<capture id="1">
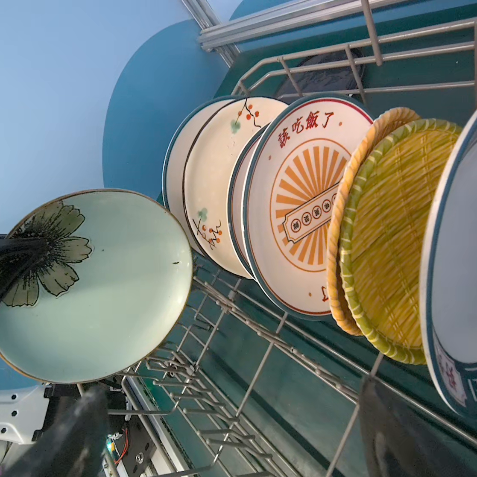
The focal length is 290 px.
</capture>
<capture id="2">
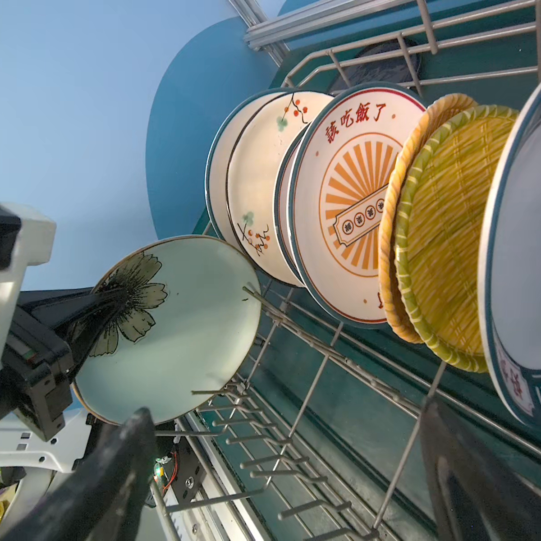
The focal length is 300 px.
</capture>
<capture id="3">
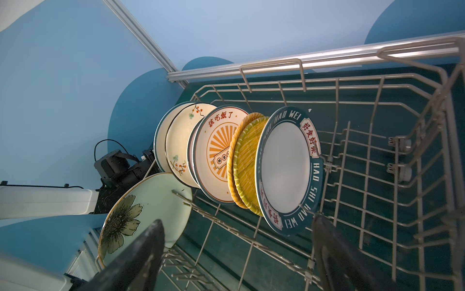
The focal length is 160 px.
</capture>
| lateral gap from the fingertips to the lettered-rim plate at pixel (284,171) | Right 9 cm |
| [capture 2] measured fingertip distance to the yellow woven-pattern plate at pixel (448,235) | 19 cm |
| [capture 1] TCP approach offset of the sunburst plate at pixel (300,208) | 20 cm |
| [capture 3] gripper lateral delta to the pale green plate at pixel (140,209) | Left 19 cm |
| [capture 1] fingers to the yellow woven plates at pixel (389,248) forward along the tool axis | 13 cm |
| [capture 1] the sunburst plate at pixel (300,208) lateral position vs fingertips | Right 8 cm |
